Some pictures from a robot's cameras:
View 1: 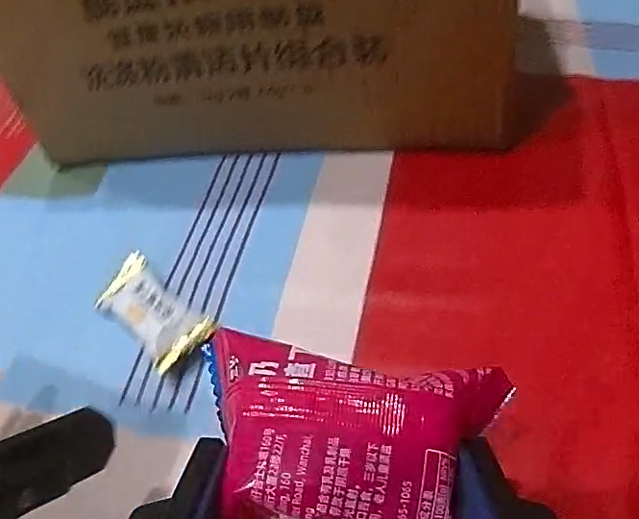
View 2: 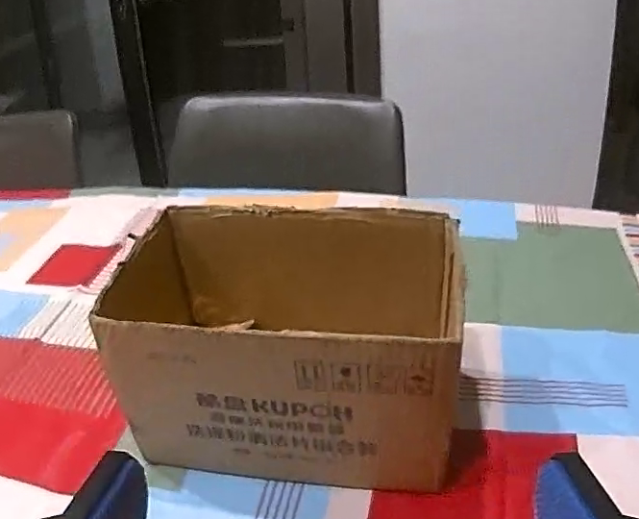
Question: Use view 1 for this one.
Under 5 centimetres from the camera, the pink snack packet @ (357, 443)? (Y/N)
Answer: N

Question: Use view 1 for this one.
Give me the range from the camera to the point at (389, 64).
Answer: Its depth is about 21.7 centimetres.

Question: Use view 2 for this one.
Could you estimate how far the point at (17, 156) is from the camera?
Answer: Close to 97.8 centimetres.

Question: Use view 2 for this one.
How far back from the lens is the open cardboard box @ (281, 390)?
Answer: Roughly 36.0 centimetres from the viewpoint.

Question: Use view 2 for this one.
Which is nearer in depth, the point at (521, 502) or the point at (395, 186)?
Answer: The point at (521, 502) is nearer.

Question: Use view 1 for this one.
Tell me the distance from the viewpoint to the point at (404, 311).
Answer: The depth is 20.2 centimetres.

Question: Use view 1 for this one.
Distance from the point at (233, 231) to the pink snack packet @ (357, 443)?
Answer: approx 15.2 centimetres

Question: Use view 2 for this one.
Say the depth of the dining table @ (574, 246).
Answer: 67.5 centimetres from the camera.

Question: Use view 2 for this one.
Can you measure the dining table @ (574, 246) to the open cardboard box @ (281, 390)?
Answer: approx 46.9 centimetres

